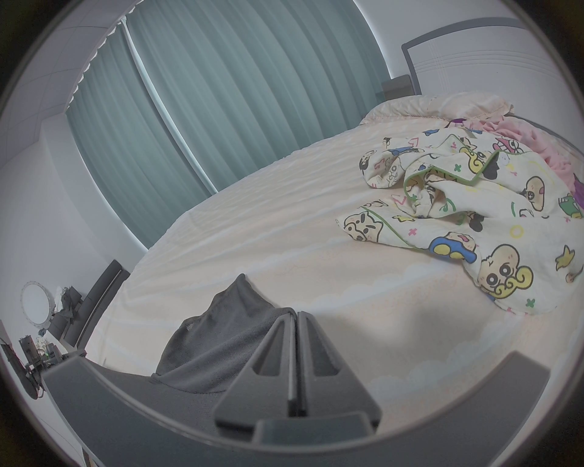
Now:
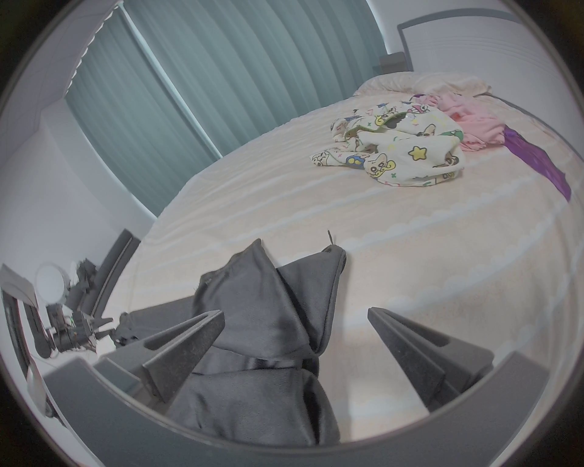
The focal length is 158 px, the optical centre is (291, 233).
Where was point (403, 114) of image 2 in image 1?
[497, 153]
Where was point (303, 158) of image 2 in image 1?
[322, 216]
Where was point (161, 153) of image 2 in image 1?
[154, 184]
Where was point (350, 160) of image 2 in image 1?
[441, 249]
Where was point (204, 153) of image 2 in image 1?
[198, 186]
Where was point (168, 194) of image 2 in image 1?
[161, 227]
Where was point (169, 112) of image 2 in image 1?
[163, 141]
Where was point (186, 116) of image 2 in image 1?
[180, 145]
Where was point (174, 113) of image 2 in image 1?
[168, 141]
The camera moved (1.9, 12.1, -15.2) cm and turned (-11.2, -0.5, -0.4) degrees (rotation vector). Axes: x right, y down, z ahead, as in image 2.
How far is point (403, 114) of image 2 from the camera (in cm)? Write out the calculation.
Match in image 1: (497, 153)
Lens distortion: too large to triangulate
Depth ≈ 20.9 cm
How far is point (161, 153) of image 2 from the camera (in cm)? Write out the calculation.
Match in image 1: (154, 184)
Lens distortion: too large to triangulate
Depth ≈ 132.0 cm
